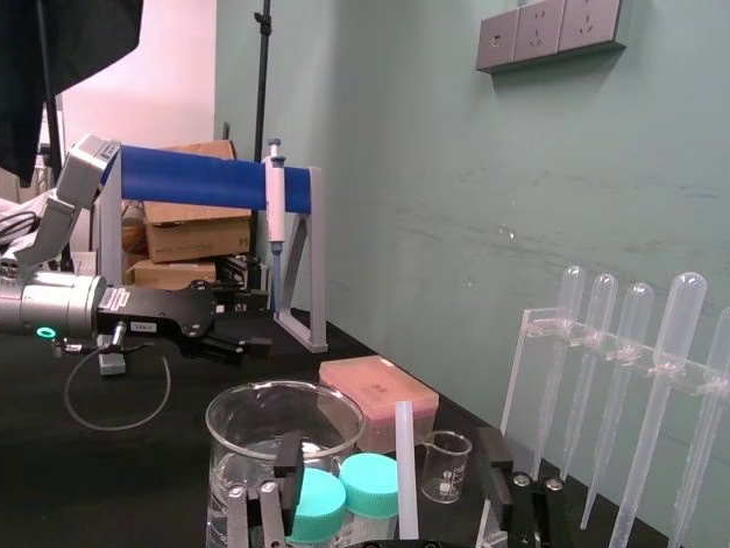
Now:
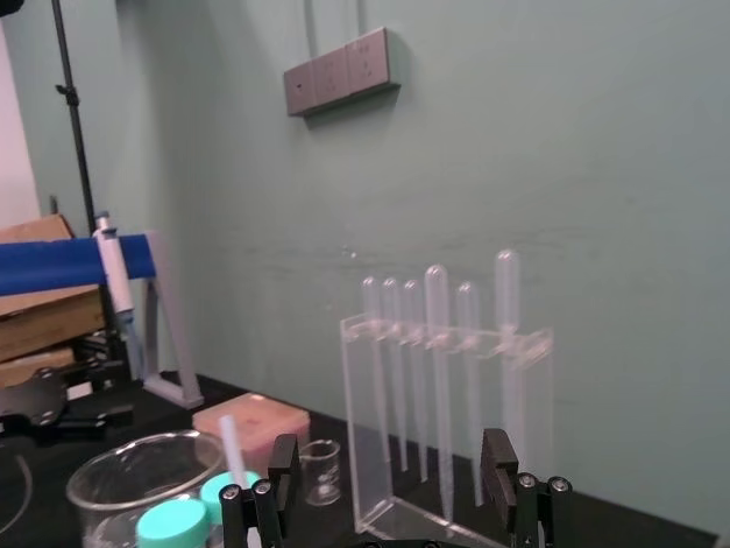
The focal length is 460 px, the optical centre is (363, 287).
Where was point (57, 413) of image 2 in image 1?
[204, 328]
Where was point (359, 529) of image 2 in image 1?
[479, 547]
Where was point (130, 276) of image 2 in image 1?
[286, 209]
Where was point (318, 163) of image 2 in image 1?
[496, 128]
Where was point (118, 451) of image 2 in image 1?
[255, 387]
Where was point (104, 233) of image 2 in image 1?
[272, 161]
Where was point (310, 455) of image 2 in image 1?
[436, 445]
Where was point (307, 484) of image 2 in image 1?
[426, 474]
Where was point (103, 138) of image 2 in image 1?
[281, 73]
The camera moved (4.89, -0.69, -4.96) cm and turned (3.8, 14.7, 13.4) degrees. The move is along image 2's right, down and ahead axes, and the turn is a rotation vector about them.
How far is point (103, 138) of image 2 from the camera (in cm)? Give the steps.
Match in image 1: (281, 73)
Lens distortion: small
Corrected for the turn = (281, 73) rotated by (-3.8, -14.7, -13.4) degrees = (106, 131)
Parallax in y = 131 - 138 = -7 px, too small to triangulate
Depth: about 164.2 cm
